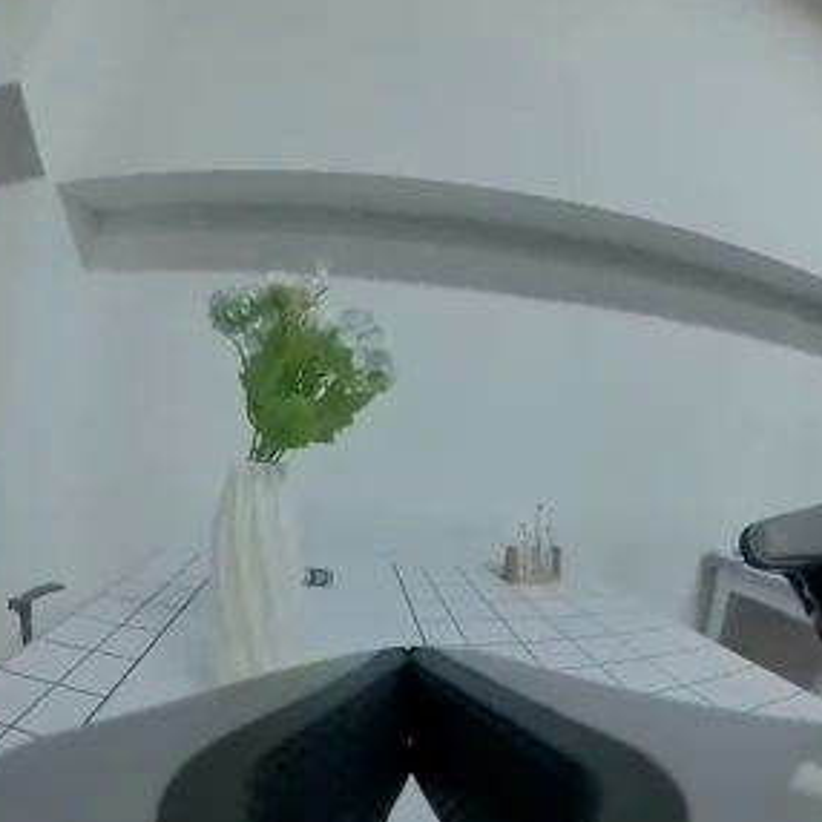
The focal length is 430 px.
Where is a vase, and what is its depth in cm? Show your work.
Location: (251, 567)
Edge pixels: (212, 573), (292, 568)
Apparent size = √((292 - 212)² + (573 - 568)²) = 80 px
True size ≈ 6.1 cm
Depth = focal length × true size / apparent size = 430 × 6.1 / 80 = 32.8 cm
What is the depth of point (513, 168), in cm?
75.6
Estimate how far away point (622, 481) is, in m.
0.953
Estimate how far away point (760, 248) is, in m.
0.809
